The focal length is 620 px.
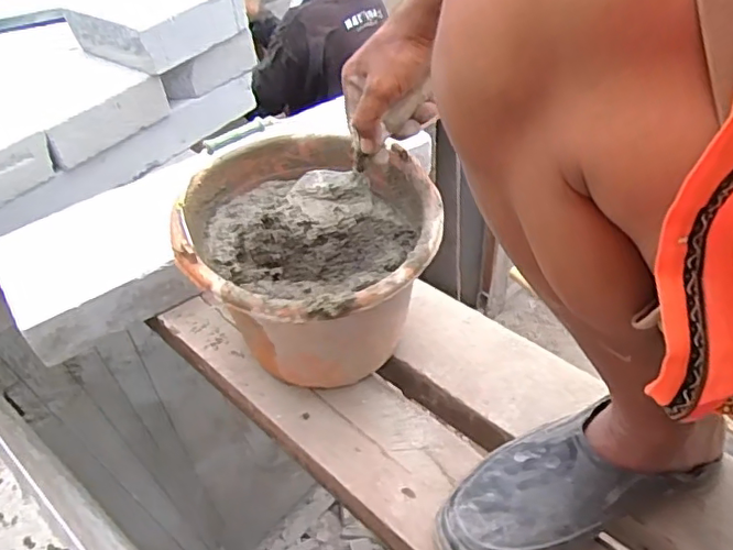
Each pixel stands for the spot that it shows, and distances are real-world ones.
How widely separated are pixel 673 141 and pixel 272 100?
1465 millimetres

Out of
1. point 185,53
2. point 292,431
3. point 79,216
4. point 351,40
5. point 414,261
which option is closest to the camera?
point 414,261

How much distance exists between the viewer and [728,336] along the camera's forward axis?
0.790 ft

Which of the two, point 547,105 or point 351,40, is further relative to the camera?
point 351,40

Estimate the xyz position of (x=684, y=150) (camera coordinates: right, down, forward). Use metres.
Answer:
(0.135, -0.053, 0.261)

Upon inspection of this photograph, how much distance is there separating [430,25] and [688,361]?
398 mm

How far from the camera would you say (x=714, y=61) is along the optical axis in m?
0.25

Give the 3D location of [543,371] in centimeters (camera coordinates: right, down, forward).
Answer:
(19.6, 10.7, 68.2)

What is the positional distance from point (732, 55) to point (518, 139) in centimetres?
9.1

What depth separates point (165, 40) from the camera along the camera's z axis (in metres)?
0.95

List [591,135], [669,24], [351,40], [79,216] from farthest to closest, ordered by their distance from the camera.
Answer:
1. [351,40]
2. [79,216]
3. [591,135]
4. [669,24]

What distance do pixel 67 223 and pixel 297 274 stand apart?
0.38m

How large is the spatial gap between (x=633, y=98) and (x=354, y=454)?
47.2cm

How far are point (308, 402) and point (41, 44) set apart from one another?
829 mm

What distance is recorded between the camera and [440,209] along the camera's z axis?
0.60 m

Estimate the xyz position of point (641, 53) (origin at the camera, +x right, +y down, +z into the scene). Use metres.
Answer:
(0.111, -0.089, 0.248)

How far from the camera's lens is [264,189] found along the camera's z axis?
717 mm

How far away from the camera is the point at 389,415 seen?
2.179 feet

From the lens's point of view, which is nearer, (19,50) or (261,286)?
(261,286)

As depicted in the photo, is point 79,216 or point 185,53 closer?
point 79,216

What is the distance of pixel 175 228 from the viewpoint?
2.022 ft

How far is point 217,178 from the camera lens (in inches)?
27.18

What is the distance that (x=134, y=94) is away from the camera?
0.96m
